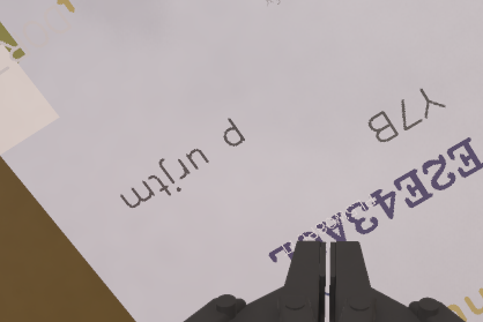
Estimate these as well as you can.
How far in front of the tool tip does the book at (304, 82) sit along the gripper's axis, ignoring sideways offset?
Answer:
5 cm.
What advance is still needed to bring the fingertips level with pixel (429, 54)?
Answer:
5 cm.
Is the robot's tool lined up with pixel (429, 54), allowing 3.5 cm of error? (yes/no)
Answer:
No.
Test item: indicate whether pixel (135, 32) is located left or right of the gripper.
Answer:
Left.
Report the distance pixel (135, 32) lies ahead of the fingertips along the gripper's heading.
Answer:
5 cm.
